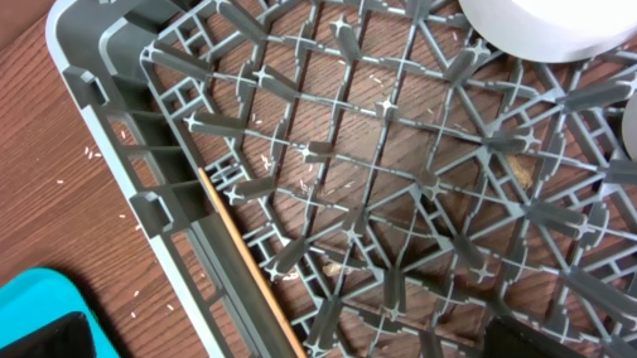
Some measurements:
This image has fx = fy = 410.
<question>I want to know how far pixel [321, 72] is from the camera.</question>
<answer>32.0 cm</answer>
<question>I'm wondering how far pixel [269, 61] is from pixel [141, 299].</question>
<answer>24.2 cm</answer>
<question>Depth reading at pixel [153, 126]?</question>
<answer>31.9 cm</answer>
